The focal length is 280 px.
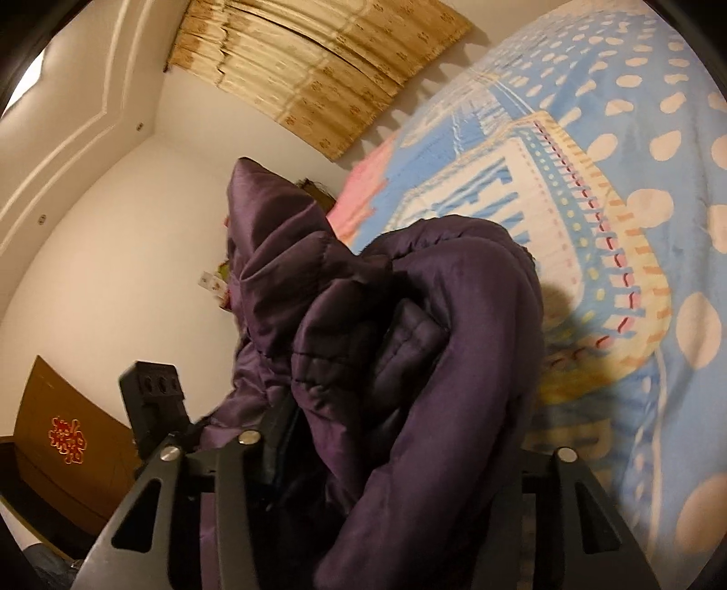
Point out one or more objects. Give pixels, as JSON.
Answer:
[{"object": "brown door", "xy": [68, 436]}]

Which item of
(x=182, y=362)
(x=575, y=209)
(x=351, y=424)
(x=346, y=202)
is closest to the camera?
(x=351, y=424)

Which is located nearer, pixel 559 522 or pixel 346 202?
pixel 559 522

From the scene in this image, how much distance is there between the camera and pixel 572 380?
0.09m

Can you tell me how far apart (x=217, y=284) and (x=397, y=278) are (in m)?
1.97

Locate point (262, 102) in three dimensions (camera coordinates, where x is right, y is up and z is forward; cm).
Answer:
(-73.4, 151.0, 150.2)

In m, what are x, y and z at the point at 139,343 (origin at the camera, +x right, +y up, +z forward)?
(-1.490, -0.186, 1.425)

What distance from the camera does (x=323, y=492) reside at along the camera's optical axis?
0.265 ft

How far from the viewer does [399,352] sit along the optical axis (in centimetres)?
7.5

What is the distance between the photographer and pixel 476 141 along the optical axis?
0.29 metres

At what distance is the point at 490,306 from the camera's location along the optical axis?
0.06 m

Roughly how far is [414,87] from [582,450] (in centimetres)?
189.5

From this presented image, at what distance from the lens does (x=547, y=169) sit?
159mm

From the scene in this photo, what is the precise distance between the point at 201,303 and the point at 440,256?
2.10 meters

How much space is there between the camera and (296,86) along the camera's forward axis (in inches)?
54.45

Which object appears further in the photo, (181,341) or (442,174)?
(181,341)

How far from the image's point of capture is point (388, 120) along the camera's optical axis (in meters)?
1.54

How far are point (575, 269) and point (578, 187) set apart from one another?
0.215 ft
